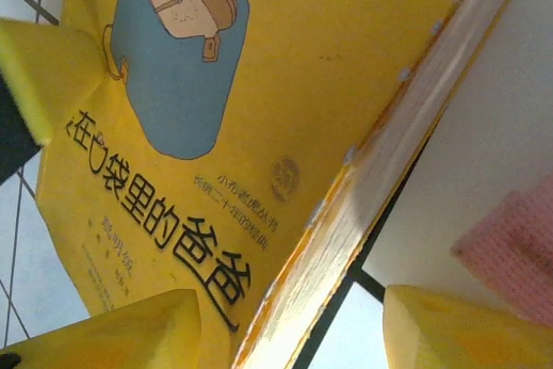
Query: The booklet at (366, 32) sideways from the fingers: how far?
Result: For the fingers to line up with the booklet at (366, 32), the hand should shift 1.3 cm right.
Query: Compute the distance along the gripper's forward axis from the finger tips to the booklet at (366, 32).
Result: The along-axis distance from the fingertips to the booklet at (366, 32) works out to 0.9 cm.
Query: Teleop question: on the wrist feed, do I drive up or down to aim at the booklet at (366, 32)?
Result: In the camera picture, the vertical way to aim at the booklet at (366, 32) is up.
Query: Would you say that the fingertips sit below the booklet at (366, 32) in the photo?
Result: Yes.
